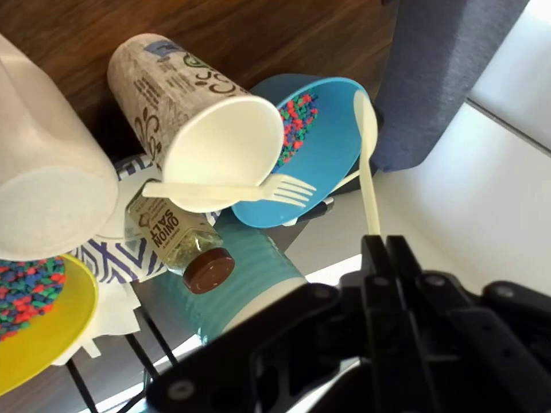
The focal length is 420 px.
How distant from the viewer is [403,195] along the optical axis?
6.225ft

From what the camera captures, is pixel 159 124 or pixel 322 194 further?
pixel 322 194

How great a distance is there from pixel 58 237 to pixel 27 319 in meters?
0.18

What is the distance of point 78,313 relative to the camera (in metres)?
0.38

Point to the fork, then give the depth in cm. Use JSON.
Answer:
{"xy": [227, 191], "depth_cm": 29.7}

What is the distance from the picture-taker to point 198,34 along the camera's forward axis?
342 mm

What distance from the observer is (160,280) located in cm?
49.8

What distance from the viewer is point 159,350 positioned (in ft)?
2.13

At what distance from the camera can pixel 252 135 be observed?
11.03 inches

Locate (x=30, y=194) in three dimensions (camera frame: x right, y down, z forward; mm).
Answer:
(-122, -6, 222)

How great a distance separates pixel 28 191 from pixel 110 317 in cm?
28.1

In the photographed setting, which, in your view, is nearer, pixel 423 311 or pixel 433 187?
pixel 423 311

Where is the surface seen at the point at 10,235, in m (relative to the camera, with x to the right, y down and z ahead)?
(-0.137, 0.015, 0.231)

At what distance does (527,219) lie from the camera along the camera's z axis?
152.9cm

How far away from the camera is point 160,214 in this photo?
0.39 metres

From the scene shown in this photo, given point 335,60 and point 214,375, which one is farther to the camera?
point 335,60

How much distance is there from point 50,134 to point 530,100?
5.365ft
